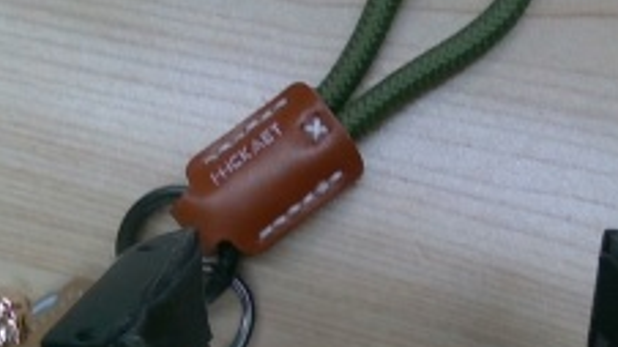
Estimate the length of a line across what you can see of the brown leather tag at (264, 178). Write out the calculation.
Actual span ≈ 2.4 cm
Opposite edges: (230, 133), (298, 222)
Apparent span = √((298 - 230)² + (222 - 133)²) = 112 px
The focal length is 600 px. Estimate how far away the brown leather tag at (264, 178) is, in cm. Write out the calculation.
Depth = focal length × actual span / apparent span = 600 × 2.4 / 112 = 12.9 cm
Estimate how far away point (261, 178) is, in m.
0.12
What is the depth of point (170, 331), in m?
0.08
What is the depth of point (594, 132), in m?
0.13
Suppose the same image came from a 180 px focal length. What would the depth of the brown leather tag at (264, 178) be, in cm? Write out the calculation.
Depth = focal length × actual span / apparent span = 180 × 2.4 / 112 = 3.9 cm
